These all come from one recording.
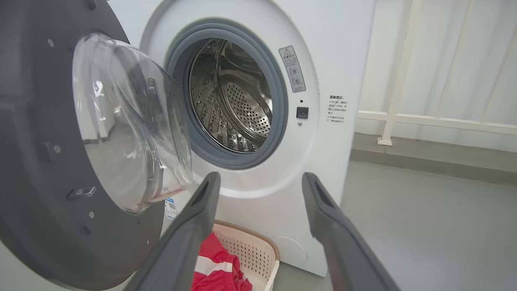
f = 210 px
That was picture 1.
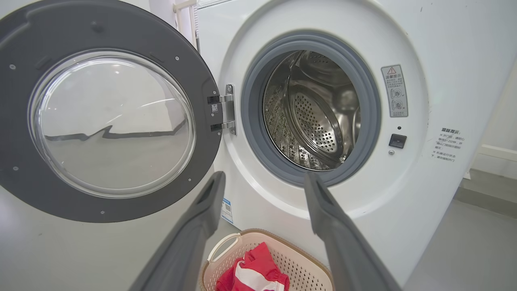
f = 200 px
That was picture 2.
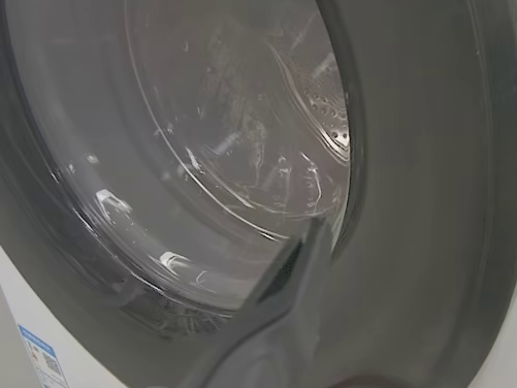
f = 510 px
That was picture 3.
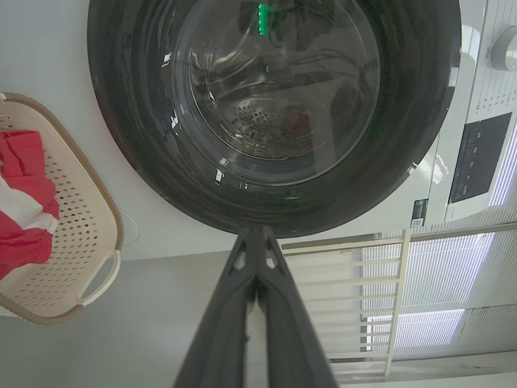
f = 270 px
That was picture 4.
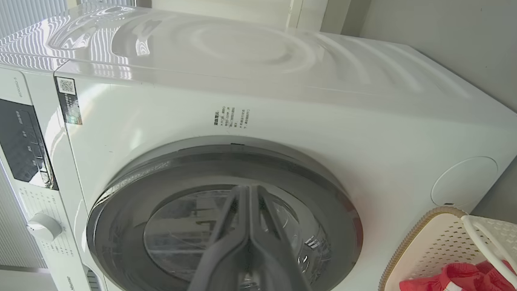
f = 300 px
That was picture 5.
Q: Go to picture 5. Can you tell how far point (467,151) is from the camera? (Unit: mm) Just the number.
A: 446
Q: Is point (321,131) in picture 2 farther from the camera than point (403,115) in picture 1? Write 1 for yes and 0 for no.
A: 0
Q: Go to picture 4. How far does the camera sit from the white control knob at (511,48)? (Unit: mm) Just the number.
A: 301
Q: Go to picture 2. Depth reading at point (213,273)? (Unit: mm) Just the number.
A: 460
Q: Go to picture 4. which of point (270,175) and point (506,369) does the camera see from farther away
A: point (506,369)
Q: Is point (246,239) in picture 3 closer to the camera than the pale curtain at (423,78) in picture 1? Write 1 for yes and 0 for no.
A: 1
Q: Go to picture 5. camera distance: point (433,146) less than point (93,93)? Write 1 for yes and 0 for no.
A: 0
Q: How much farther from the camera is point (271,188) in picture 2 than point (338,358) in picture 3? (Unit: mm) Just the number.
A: 267
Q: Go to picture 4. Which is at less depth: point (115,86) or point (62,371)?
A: point (115,86)
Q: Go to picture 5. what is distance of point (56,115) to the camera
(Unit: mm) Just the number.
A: 373
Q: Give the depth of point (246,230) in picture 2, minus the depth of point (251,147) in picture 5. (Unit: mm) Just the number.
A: 147
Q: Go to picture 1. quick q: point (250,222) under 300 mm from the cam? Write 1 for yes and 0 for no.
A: 0
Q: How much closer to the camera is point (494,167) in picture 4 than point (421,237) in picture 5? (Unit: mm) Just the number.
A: 95
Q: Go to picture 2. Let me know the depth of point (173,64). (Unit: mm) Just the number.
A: 398
